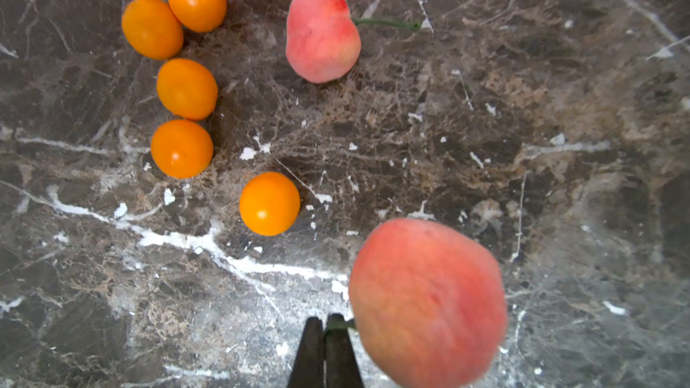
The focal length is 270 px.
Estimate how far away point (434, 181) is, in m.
0.15
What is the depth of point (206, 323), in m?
0.18
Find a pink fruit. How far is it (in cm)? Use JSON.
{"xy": [322, 33], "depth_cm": 12.8}
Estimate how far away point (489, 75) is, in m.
0.15
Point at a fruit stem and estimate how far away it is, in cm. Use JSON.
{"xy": [413, 26], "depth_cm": 15.8}
